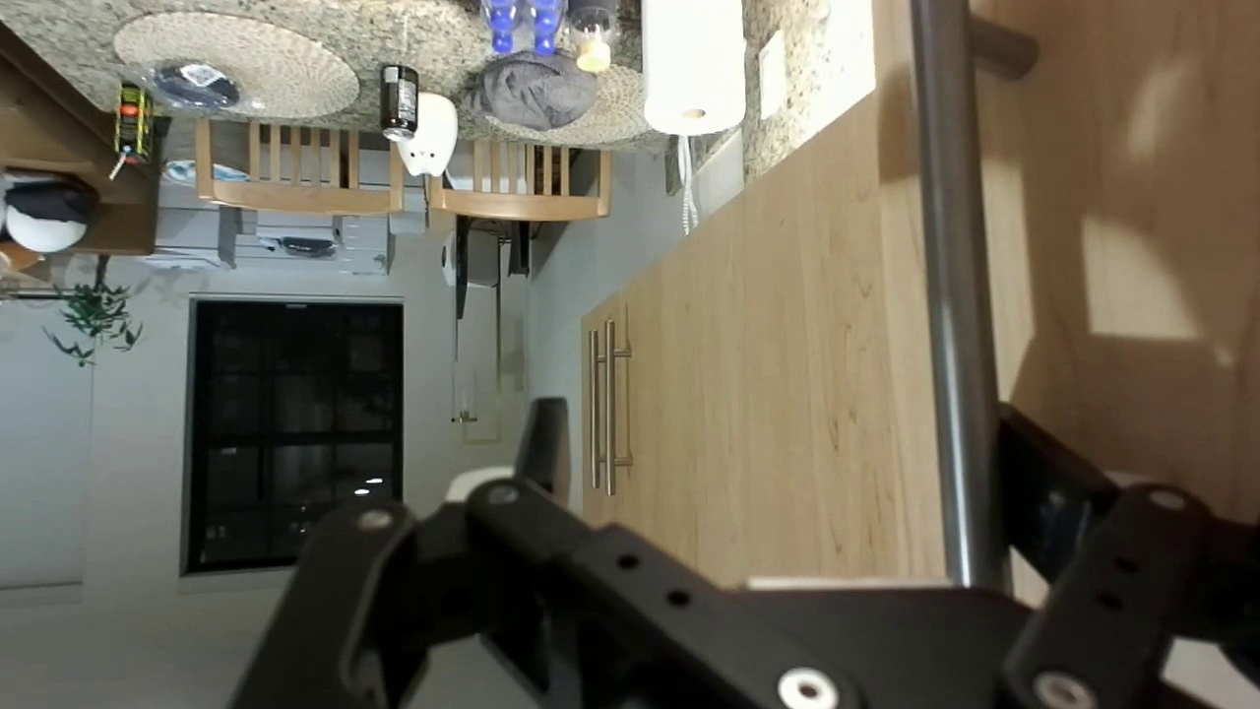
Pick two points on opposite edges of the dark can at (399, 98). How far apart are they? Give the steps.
Actual span: about 12.9 cm
Opposite edges: (399, 65), (399, 140)
Span in the image = 140 - 65 = 75 px
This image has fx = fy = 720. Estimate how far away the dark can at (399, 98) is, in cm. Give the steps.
Distance from the camera = focal length * actual span / span in the image = 720 * 12.9 / 75 = 123.8 cm
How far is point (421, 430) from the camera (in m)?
4.597
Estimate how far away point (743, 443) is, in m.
0.528
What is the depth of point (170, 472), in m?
4.345
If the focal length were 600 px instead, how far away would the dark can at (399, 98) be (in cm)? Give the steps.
Distance from the camera = focal length * actual span / span in the image = 600 * 12.9 / 75 = 103.2 cm
